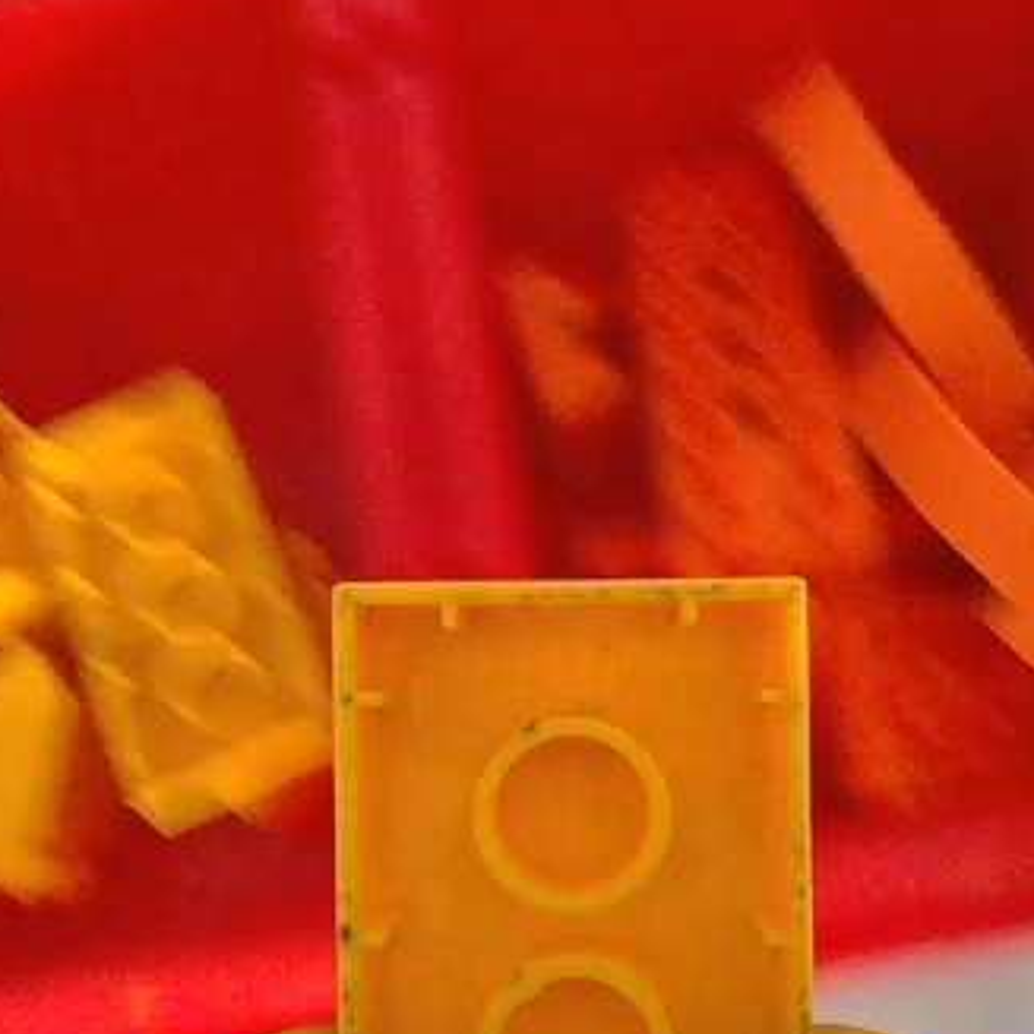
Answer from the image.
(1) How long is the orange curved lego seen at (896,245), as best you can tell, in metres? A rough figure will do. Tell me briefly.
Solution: Estimated 0.07 m.
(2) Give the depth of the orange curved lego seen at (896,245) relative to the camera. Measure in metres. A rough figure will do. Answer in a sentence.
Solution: Its depth is about 0.20 m.
